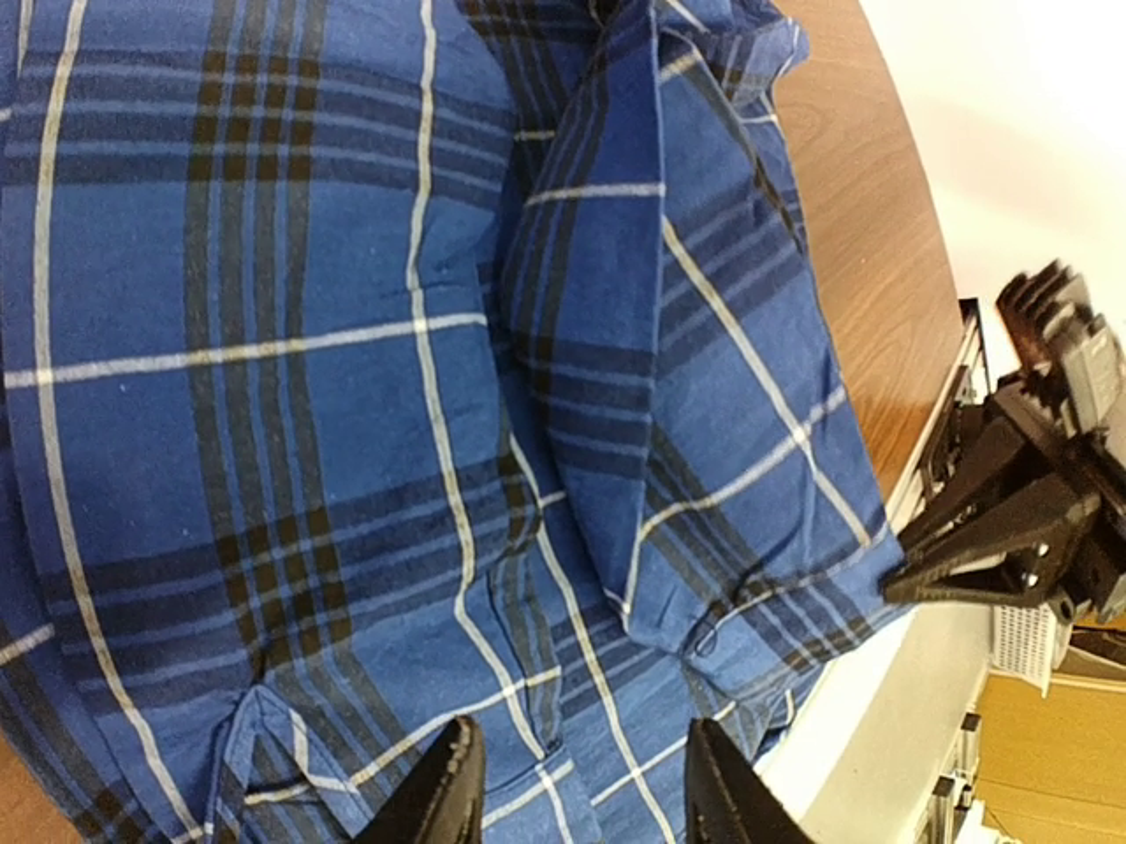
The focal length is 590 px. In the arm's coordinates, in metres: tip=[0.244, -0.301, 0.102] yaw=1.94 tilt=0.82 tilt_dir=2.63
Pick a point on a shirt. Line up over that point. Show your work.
Shirt: at (428, 400)
Where the gripper would land: (403, 640)
Offset right in the picture ~ 0.009 m
Offset up in the picture ~ 0.068 m
Picture right, in the arm's axes = (cos(yaw), sin(yaw)) = (cos(1.94), sin(1.94)) = (-0.361, 0.933)
Picture up, in the arm's axes = (-sin(yaw), cos(yaw)) = (-0.933, -0.361)
Move = offset right * picture right + offset up * picture up = 0.009 * (-0.361, 0.933) + 0.068 * (-0.933, -0.361) = (-0.067, -0.016) m
Target = tip + move = (0.244, -0.301) + (-0.067, -0.016) = (0.177, -0.317) m
Distance to move = sqrt((-0.067)**2 + (-0.016)**2) = 0.069 m
Lined up before the move (within 0.02 m)? 0.069 >= 0.02, so no
